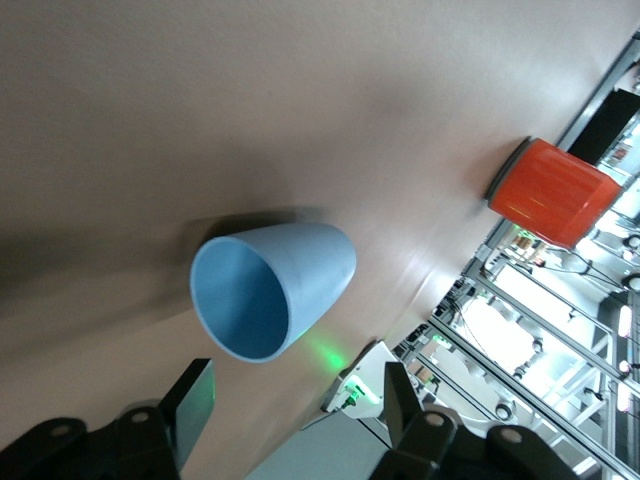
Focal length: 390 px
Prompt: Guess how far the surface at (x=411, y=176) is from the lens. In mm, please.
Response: 426 millimeters

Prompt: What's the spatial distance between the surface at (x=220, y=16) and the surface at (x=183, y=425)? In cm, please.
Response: 15.2 centimeters

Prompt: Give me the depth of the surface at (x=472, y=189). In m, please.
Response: 0.700 meters

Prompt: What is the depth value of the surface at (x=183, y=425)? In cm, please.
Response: 12.5 centimeters

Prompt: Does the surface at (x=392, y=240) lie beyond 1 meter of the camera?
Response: No

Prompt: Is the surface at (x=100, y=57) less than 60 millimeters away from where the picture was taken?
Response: No

